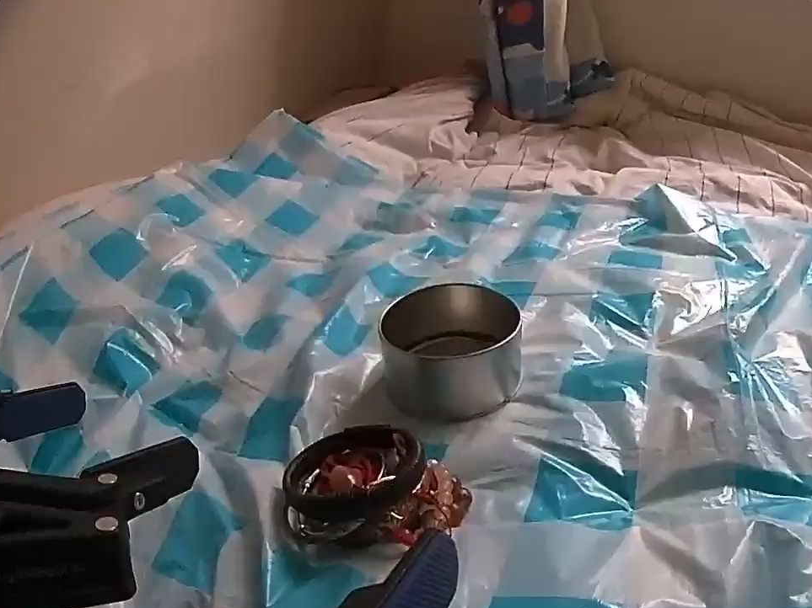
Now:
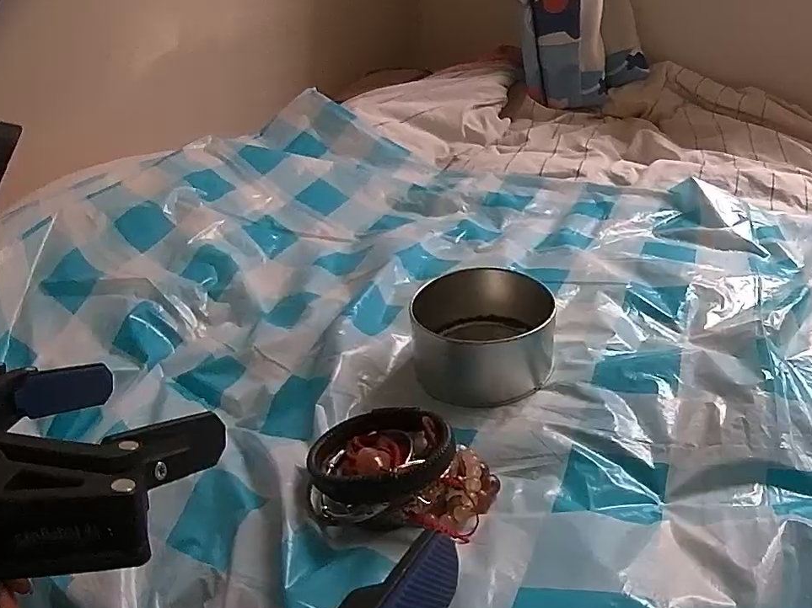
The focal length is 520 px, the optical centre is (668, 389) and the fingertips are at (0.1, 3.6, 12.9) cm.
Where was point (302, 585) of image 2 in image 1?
[283, 603]
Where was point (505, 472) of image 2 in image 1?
[477, 485]
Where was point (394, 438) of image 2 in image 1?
[366, 455]
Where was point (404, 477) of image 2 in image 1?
[376, 494]
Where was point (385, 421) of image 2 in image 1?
[358, 439]
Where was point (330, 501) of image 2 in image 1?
[307, 520]
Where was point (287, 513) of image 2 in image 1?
[266, 533]
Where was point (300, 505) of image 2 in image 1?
[278, 525]
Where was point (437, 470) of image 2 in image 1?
[409, 485]
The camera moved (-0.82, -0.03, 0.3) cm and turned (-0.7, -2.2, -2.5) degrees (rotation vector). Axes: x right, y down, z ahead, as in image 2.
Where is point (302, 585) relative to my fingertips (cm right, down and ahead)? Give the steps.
In image 1: (283, 603)
Lens distortion: too large to triangulate
Estimated depth: about 16.4 cm
Right of the camera: about -15.2 cm
Down from the camera: about 8.2 cm
Offset = (right, down, depth) - fingertips = (-15.2, 8.2, 16.4) - (0.1, 3.6, 12.9) = (-15.3, 4.6, 3.5) cm
Between the fingers? no
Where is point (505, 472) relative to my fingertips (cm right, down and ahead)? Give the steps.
In image 1: (477, 485)
Lens distortion: small
Without the rotation = (477, 485) rotated by (0.7, 2.2, 2.5) degrees = (496, 469)
Parallax in x = 496 - 505 = -9 px, too small to triangulate
Estimated depth: about 26.9 cm
Right of the camera: about -8.8 cm
Down from the camera: about 4.5 cm
Offset = (right, down, depth) - fingertips = (-8.8, 4.5, 26.9) - (0.1, 3.6, 12.9) = (-8.9, 0.9, 14.0) cm
Between the fingers? no
